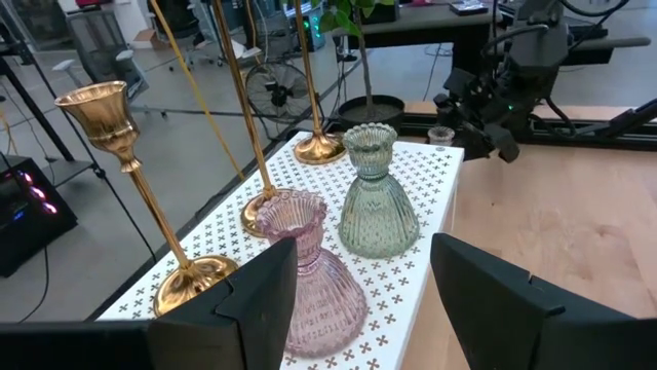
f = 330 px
Reading the picture upward from its lower edge, which comes last, the pink vase at column 330, row 313 or the shiny brass candlestick at column 97, row 103? The shiny brass candlestick.
If this photo were flipped left-to-right, would the pink vase at column 330, row 313 appear to the left or right of the shiny brass candlestick at column 97, row 103? Left.
Which way would you flick the pink vase at column 330, row 313, left or right from the camera's view, to shrink its gap to the shiny brass candlestick at column 97, row 103? Left.
